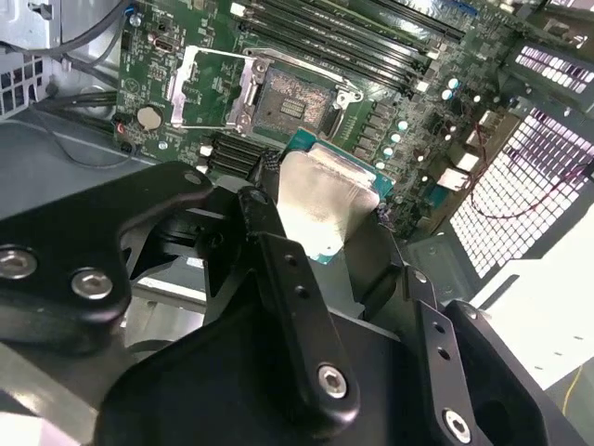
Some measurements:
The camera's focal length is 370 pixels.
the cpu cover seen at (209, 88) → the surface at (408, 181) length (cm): 19.8
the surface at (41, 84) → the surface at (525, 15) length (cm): 36.1
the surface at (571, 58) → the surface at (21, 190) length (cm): 36.2
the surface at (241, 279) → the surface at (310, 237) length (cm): 6.2
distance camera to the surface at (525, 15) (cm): 21.4
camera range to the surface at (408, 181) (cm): 34.9
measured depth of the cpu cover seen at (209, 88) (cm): 30.3
